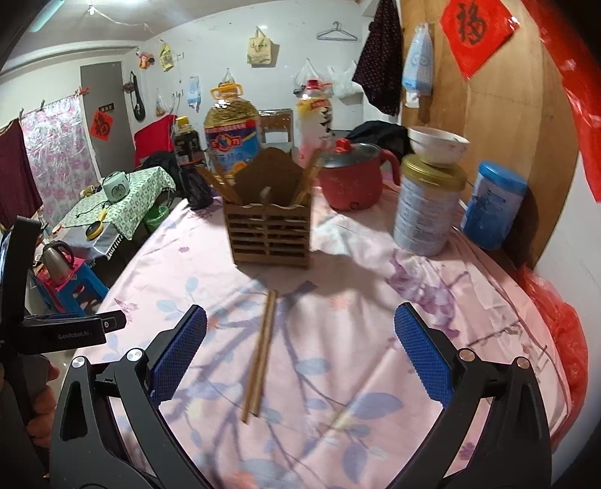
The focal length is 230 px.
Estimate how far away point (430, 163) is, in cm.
34.9
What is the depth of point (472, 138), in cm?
51.6
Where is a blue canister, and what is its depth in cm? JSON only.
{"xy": [490, 205], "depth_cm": 35.9}
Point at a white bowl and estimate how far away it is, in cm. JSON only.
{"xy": [437, 145], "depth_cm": 30.7}
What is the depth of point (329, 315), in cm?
32.8
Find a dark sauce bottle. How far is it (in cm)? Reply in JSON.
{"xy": [189, 161], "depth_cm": 53.6}
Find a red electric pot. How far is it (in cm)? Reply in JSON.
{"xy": [353, 180], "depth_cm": 48.2}
